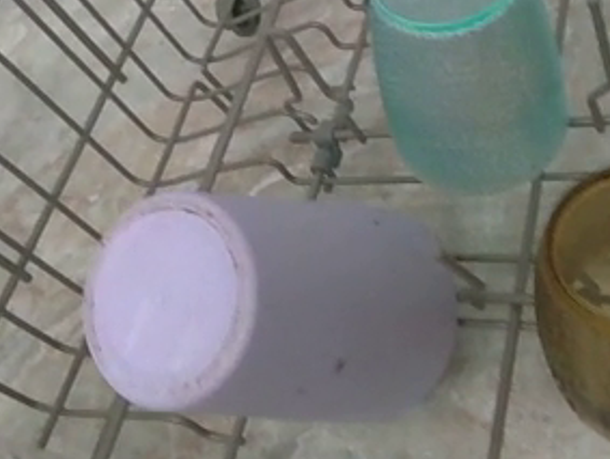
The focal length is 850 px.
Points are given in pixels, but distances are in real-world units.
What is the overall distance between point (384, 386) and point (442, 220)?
0.425ft

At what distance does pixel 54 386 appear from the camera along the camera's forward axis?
46.8cm

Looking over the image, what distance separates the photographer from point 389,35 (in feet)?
0.947

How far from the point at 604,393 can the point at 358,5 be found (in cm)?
33.8

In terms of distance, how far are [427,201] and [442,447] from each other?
0.402 ft

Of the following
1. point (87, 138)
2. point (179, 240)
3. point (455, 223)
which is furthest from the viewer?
point (87, 138)

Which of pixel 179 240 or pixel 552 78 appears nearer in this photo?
pixel 179 240

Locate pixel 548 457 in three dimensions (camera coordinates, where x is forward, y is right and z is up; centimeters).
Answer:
(32.8, 9.3, -8.6)

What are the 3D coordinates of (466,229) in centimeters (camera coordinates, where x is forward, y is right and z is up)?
(39.8, 7.7, 0.0)

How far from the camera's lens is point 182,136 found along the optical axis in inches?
21.05

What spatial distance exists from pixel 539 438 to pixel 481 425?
0.080ft

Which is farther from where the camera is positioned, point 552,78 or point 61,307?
point 61,307

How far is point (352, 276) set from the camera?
0.269m

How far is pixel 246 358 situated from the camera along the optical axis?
0.758 ft

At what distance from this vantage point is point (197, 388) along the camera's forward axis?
232 millimetres

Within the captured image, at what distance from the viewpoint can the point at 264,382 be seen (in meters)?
0.243

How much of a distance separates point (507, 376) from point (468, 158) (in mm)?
83

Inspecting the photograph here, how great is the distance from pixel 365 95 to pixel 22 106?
0.299m

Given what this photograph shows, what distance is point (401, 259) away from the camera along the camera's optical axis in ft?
0.989

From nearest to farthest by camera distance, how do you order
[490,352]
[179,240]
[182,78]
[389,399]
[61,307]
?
[179,240]
[389,399]
[490,352]
[61,307]
[182,78]

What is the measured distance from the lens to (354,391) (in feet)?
0.928

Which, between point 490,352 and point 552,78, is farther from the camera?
point 490,352

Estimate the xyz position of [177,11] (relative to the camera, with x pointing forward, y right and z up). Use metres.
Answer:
(0.615, -0.094, 0.161)
